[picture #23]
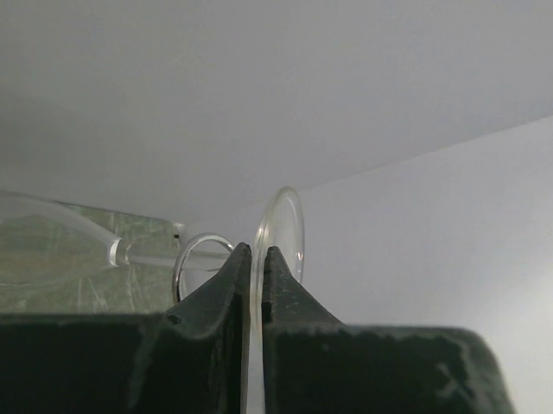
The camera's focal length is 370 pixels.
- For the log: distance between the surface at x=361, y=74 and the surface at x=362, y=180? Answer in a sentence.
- The distance separating the surface at x=361, y=74 and the surface at x=362, y=180 is roughly 33.1 centimeters.
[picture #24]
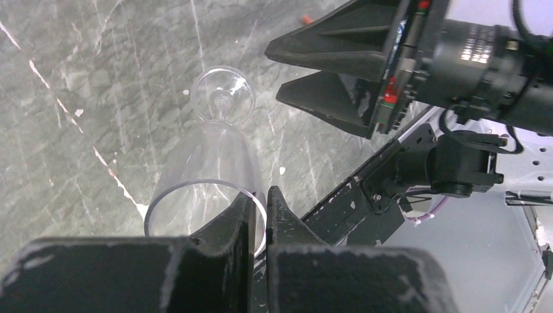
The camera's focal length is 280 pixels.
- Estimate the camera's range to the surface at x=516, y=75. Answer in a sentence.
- Measured from the camera, the surface at x=516, y=75 is 16.4 centimeters away.
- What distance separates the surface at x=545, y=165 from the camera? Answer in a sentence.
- In camera coordinates, the surface at x=545, y=165 has a depth of 32.0 centimeters.
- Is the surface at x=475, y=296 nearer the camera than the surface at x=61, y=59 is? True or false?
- false
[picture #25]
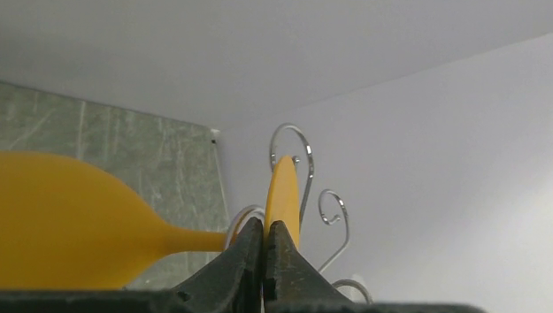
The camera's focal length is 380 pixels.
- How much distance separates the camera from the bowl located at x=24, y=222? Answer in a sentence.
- The camera sees the bowl located at x=24, y=222 at a depth of 14.8 centimeters.
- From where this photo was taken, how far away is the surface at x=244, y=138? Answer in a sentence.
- In camera coordinates, the surface at x=244, y=138 has a depth of 87.0 centimeters.
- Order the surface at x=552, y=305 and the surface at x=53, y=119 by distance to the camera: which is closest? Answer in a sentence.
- Of the surface at x=552, y=305 and the surface at x=53, y=119, the one in front from the camera's view is the surface at x=53, y=119.
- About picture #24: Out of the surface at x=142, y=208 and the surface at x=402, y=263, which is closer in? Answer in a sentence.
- For the surface at x=142, y=208 versus the surface at x=402, y=263, closer to the camera is the surface at x=402, y=263.
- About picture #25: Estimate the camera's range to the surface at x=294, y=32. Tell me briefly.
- The surface at x=294, y=32 sits 47.1 centimeters from the camera.
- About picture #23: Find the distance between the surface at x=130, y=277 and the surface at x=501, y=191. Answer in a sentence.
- The distance separating the surface at x=130, y=277 and the surface at x=501, y=191 is roughly 62.2 centimeters.
